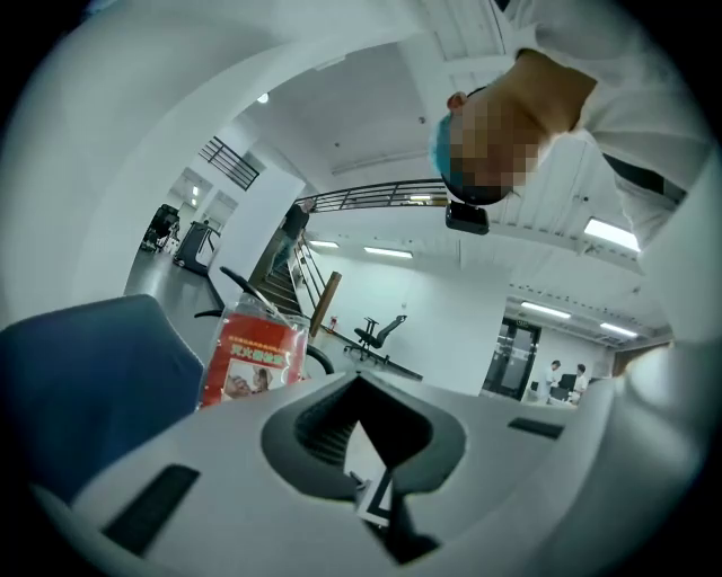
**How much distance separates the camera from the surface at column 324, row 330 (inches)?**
155.7 in

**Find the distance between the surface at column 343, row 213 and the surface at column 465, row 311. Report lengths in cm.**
315.8 cm

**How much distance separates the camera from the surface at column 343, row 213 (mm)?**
3550 mm

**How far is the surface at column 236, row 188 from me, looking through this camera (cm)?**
401.5 cm

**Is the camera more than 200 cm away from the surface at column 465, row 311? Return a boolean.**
true

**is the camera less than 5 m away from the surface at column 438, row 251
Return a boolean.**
true

